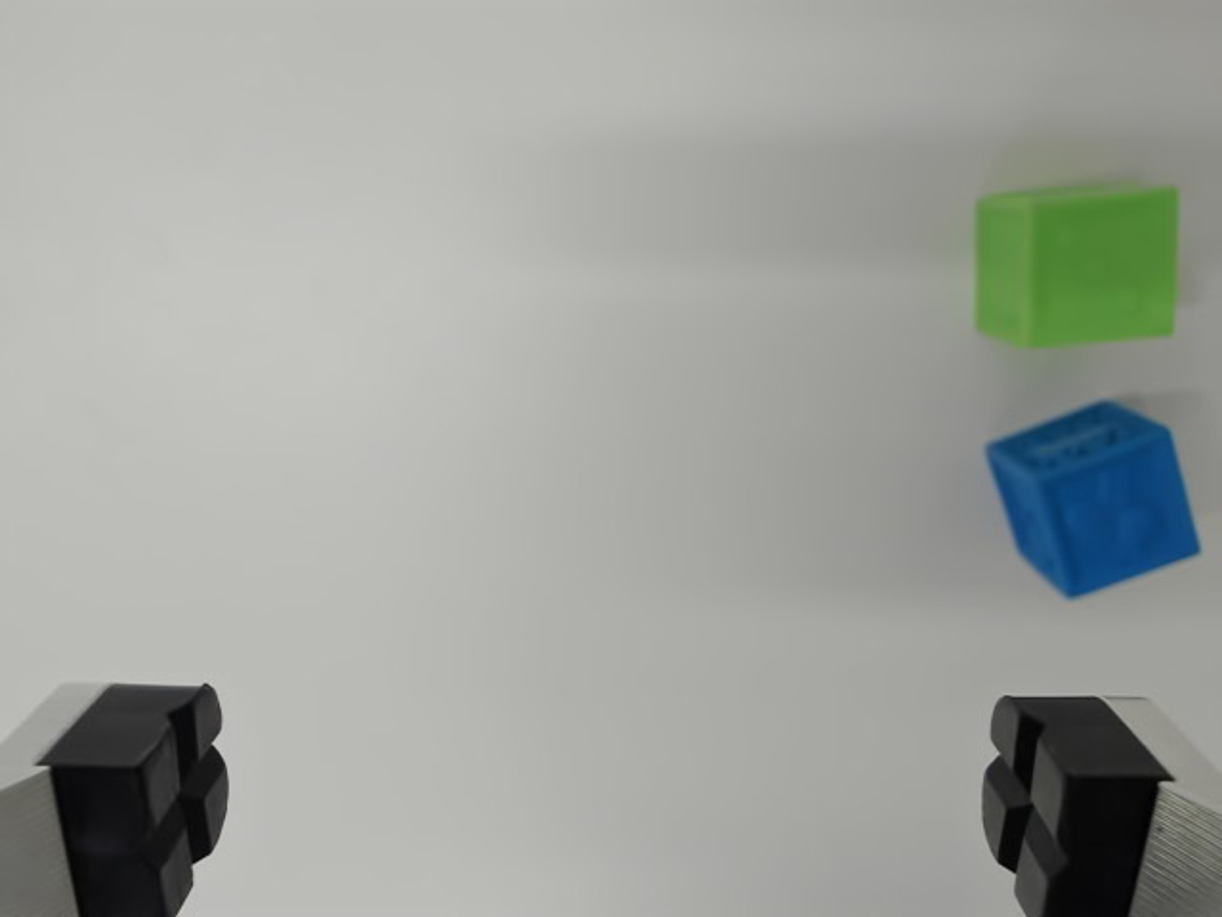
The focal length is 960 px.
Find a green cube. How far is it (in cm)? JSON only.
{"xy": [1075, 262], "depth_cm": 35.2}
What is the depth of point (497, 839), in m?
0.48
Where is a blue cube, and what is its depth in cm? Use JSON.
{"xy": [1089, 478], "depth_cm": 37.6}
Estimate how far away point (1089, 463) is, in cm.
37.5
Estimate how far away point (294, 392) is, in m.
0.42
